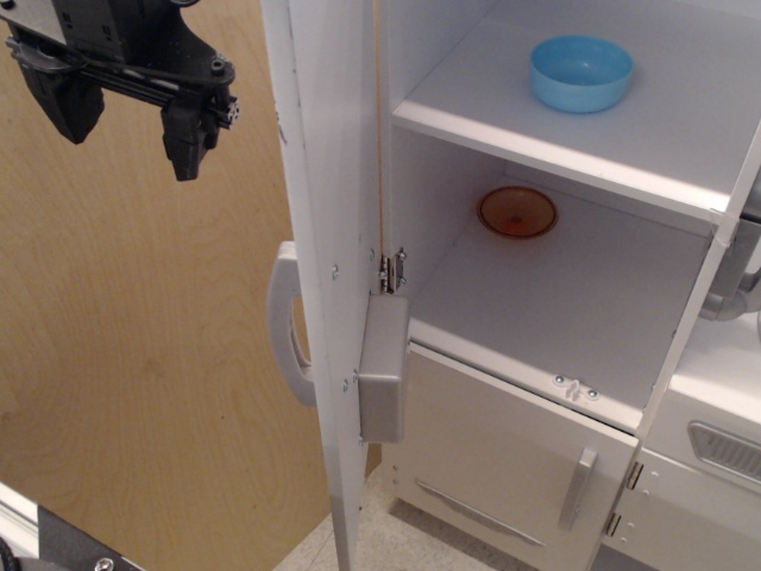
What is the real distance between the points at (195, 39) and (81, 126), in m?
0.084
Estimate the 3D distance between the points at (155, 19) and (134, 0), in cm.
1.9
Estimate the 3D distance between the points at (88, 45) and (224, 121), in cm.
5.7
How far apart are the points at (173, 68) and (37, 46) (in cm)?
6.4
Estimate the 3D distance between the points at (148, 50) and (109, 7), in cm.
2.8
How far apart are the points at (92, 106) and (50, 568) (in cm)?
20.1
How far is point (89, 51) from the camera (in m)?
0.278
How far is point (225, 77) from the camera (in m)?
0.278
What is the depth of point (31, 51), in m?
0.294
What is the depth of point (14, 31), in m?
0.297
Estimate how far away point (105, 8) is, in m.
0.254
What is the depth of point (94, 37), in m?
0.269
